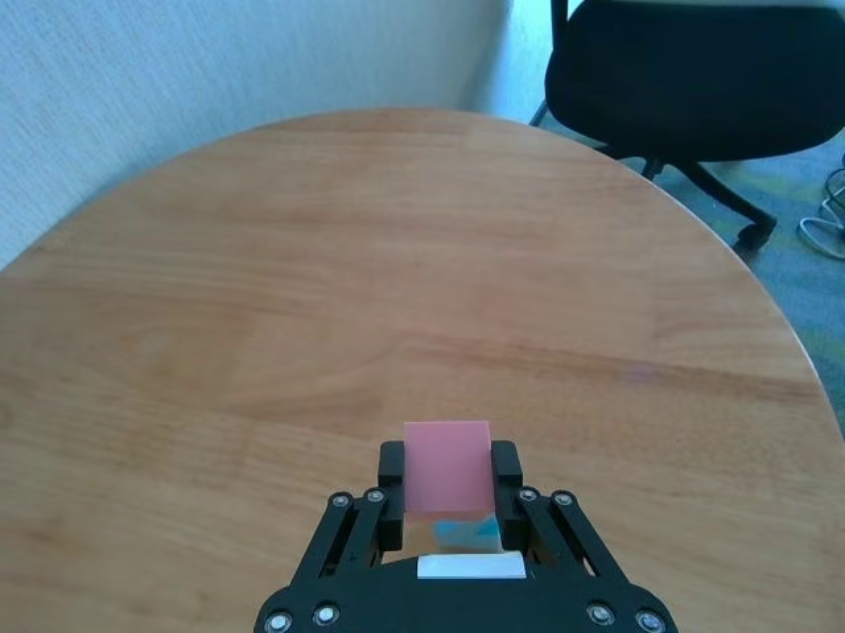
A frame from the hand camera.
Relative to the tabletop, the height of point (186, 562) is 0.0 inches.
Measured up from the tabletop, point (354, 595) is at 6.5 inches.
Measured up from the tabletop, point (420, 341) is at 0.0 inches.
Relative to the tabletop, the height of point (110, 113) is 1.6 inches.
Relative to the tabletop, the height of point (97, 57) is 3.2 inches.
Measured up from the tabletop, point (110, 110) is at 1.7 inches.
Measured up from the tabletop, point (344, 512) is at 5.3 inches.
